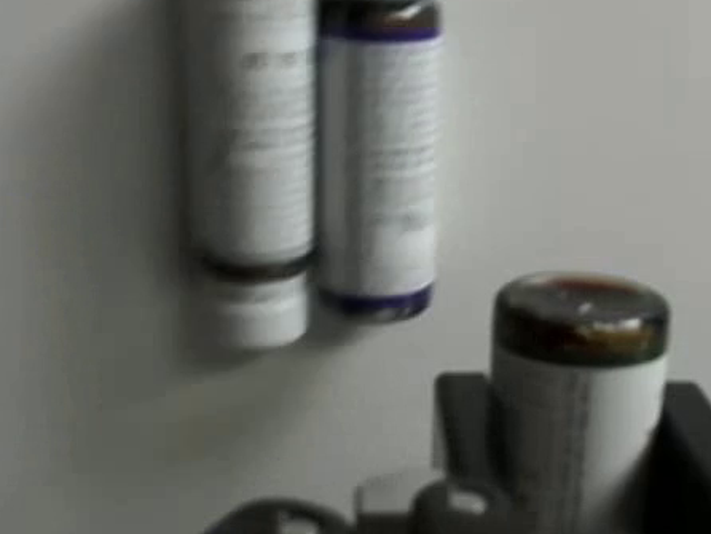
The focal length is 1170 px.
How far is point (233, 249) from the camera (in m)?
0.225
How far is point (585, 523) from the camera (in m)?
0.158
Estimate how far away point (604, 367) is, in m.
0.153
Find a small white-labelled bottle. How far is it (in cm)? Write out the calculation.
Location: (247, 51)
Edges: (187, 140), (316, 140)
Size in the image = 316 - 187 = 129 px
Real size: about 2.4 cm
Depth = focal length * real size / size in the image = 1170 * 2.4 / 129 = 21.8 cm
